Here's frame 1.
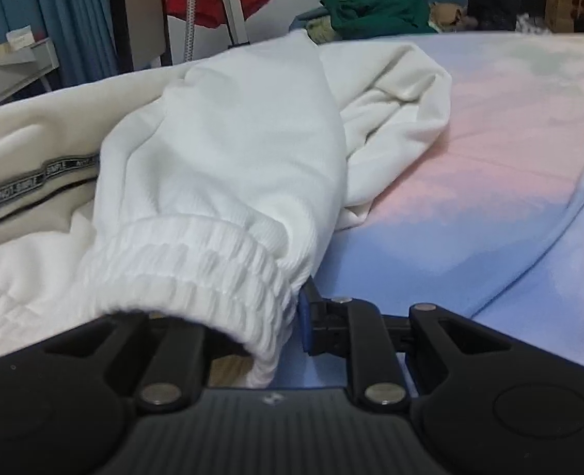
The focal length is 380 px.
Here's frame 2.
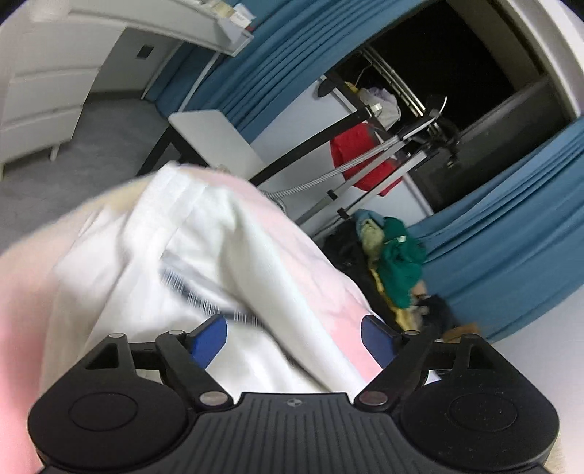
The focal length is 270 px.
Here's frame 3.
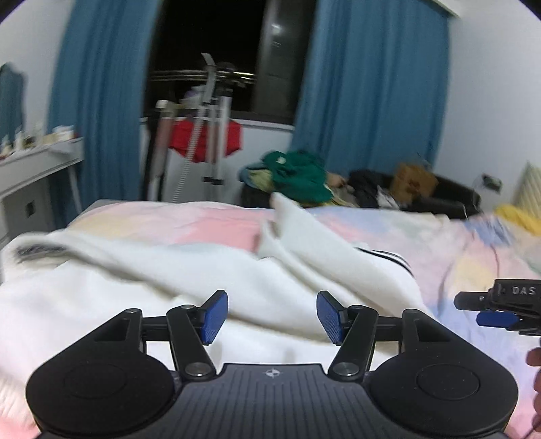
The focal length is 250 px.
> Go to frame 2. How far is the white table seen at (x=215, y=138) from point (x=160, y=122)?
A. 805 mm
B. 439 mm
A
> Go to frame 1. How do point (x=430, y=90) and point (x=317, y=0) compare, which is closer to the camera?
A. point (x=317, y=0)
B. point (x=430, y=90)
B
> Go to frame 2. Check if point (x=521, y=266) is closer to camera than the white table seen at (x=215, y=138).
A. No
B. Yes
A
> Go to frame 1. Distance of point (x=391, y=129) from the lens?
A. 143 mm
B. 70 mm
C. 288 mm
C
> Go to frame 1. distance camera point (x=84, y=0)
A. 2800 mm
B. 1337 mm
B
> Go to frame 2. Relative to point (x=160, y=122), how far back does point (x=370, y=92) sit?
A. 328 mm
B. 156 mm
A
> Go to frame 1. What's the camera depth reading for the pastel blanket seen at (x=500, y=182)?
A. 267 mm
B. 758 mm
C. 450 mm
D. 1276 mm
A
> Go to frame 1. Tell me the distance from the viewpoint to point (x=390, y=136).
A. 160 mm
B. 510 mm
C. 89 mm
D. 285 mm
D
